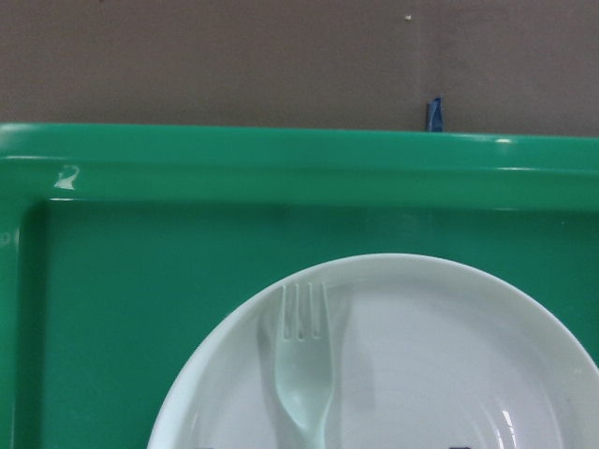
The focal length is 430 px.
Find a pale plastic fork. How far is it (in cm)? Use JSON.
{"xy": [304, 381], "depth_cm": 17.7}
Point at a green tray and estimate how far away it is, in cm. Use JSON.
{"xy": [140, 231], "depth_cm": 18.4}
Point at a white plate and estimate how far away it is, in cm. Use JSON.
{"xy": [452, 360], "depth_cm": 18.1}
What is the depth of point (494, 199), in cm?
18.1
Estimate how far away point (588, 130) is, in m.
0.194
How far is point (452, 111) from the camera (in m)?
0.193
